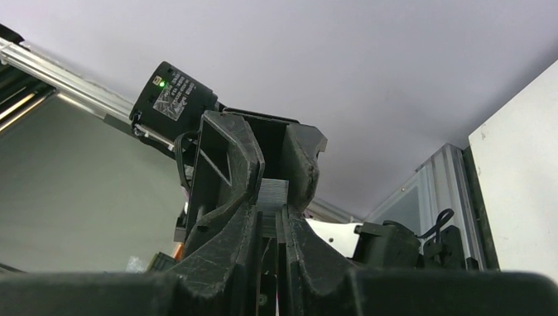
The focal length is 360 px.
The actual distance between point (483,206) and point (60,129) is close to 335.4 cm.
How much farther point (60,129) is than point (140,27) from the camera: 239.7 cm.
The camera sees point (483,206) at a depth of 53.3 cm.
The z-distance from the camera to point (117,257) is 264.1 cm.
